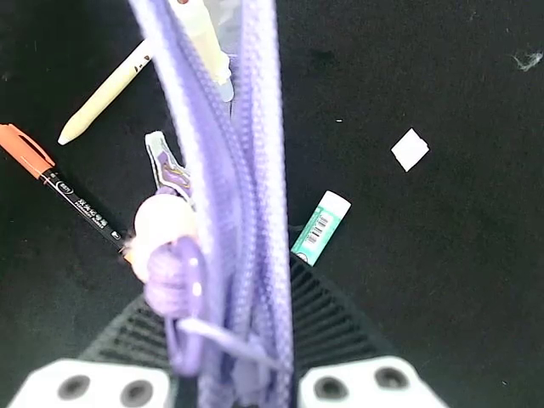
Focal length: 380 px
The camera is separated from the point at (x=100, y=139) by 26.5 cm.
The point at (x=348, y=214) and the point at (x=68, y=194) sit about 19.6 cm from each other.
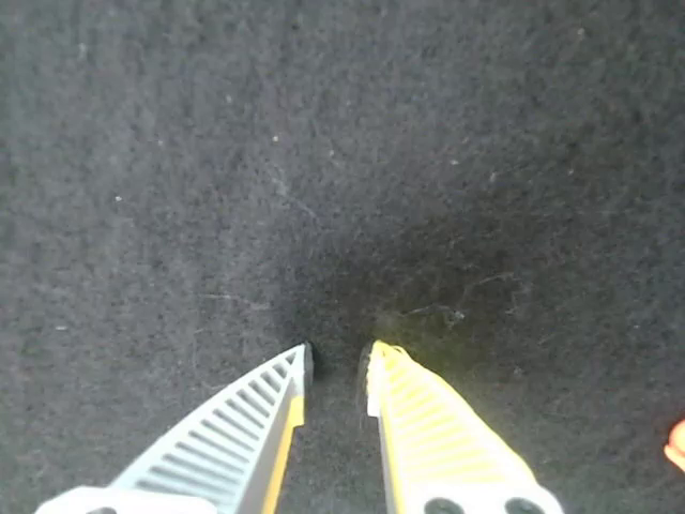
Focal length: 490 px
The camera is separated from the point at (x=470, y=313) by 13.0 cm.
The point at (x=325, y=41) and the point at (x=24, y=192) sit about 8.4 cm from each other.
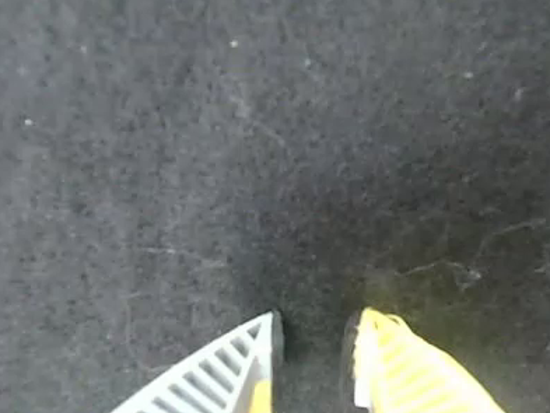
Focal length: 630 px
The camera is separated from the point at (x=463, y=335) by 13.7 cm.
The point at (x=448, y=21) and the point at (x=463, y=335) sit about 6.8 cm from each other.
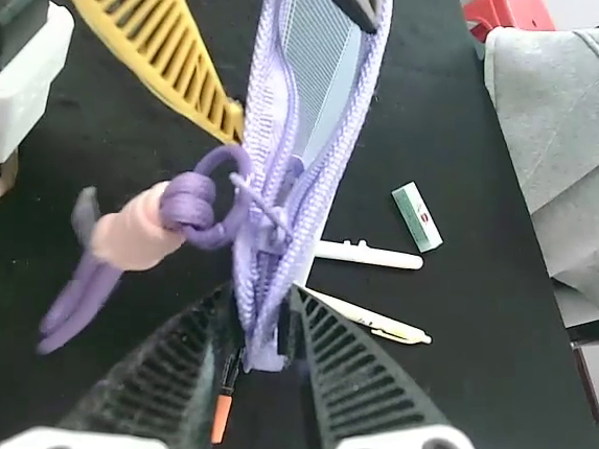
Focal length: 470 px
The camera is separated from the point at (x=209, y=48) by 35.1 cm.
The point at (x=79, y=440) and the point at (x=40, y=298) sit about 20.3 cm from each other.
